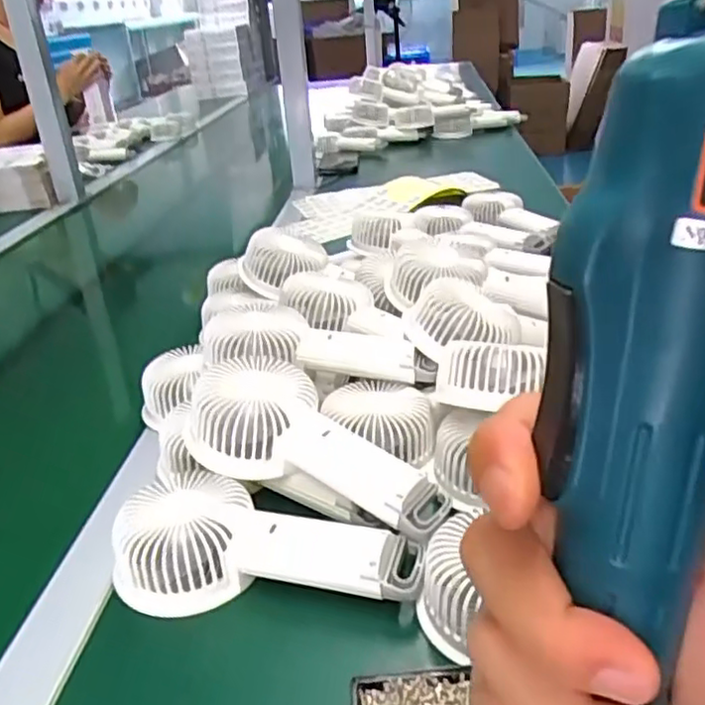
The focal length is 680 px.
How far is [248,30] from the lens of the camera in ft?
6.957

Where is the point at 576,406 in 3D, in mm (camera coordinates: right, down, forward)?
(48, 11, 145)

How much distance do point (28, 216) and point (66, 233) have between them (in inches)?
2.75

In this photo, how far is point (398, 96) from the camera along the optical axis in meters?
1.404

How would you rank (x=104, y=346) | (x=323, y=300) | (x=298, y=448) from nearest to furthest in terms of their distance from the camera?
(x=298, y=448), (x=323, y=300), (x=104, y=346)

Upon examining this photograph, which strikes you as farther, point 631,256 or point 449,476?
point 449,476

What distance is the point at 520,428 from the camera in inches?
6.34

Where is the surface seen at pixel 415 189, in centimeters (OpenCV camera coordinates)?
(9.8, -25.1, 105.1)

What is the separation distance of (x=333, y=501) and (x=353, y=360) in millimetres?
117

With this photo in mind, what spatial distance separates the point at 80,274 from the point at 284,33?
1.798ft

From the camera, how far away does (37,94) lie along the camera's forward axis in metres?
1.081

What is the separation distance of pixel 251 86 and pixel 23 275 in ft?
4.251

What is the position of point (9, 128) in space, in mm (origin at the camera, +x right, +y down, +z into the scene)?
(-803, -524, 1596)

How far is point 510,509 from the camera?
0.150 m

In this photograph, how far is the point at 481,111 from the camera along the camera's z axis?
1391mm

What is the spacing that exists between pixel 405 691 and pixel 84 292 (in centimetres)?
109.6

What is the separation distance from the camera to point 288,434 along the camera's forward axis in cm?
41.6

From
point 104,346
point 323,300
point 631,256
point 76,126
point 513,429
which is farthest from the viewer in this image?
point 76,126

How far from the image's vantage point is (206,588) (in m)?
0.378

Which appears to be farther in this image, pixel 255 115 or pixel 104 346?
pixel 255 115

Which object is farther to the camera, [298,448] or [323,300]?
[323,300]

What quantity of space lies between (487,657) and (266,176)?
2357 millimetres

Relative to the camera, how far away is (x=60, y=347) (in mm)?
1198
